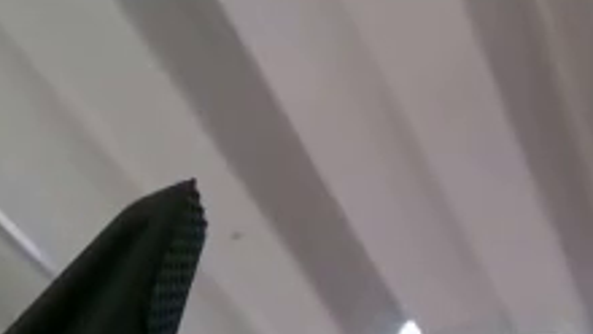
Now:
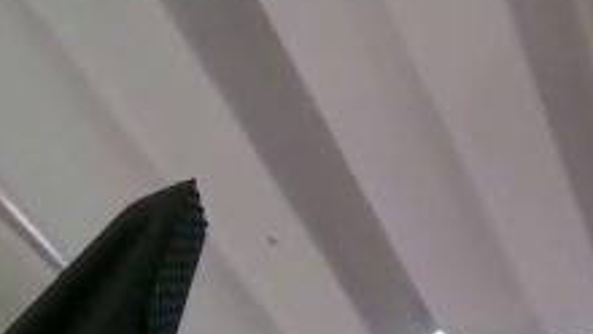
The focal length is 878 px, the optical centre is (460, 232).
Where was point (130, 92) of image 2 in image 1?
[93, 89]
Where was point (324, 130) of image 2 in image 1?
[287, 124]
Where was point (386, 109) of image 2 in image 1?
[347, 103]
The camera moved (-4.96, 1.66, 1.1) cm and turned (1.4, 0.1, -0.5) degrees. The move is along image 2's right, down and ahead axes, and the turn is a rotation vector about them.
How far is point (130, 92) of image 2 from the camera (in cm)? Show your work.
Match in image 1: (93, 89)
Lens distortion: small
Corrected for the turn = (93, 89) rotated by (-1.4, -0.1, 0.5) degrees = (94, 108)
Shift in x = 94 − 130 = -36 px
Pixels from centre = 94 − 460 = -366 px
Depth = (focal length × move right − pixels from centre × move ahead) / shift = (878 × (-4.96) − (-366) × 1.1) / (-36) = (-4354.88 − (-402.6)) / (-36) = -3952.28 / (-36) = 109.8 cm
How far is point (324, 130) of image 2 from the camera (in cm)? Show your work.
Match in image 1: (287, 124)
Lens distortion: small
Corrected for the turn = (287, 124) rotated by (-1.4, -0.1, 0.5) degrees = (287, 144)
Shift in x = 287 − 324 = -37 px
Pixels from centre = 287 − 460 = -173 px
Depth = (focal length × move right − pixels from centre × move ahead) / shift = (878 × (-4.96) − (-173) × 1.1) / (-37) = (-4354.88 − (-190.3)) / (-37) = -4164.58 / (-37) = 112.6 cm
